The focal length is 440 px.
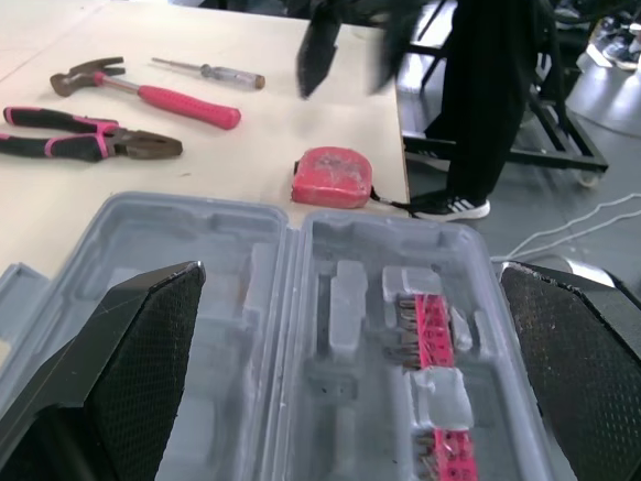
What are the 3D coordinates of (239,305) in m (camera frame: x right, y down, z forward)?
(-0.046, 0.037, 0.243)

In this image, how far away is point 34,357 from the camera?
0.201 metres

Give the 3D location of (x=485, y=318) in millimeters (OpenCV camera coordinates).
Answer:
(94, 45, 248)

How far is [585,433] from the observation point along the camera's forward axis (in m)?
0.072

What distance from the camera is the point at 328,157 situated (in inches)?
13.52

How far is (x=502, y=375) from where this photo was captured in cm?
22.8

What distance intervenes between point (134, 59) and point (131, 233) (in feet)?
0.943

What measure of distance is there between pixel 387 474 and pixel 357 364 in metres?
0.053

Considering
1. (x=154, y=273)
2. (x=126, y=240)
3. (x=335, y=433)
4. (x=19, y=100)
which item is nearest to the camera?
(x=154, y=273)

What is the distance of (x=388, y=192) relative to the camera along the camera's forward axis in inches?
13.62

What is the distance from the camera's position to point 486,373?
9.06 inches

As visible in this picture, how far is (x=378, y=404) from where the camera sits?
0.212m

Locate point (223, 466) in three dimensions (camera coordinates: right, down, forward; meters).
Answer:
(-0.042, 0.097, 0.182)

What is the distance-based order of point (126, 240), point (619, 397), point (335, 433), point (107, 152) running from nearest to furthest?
point (619, 397)
point (335, 433)
point (126, 240)
point (107, 152)

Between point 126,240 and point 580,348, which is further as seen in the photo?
point 126,240

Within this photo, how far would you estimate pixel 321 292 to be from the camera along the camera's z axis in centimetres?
25.2

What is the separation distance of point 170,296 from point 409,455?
0.161m

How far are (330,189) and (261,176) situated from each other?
0.061 m

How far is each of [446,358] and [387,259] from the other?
0.260 ft

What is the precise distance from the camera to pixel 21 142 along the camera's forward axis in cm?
32.4

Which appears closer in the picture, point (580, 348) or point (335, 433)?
point (580, 348)

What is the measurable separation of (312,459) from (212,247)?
142 millimetres

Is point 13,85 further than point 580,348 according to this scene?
Yes
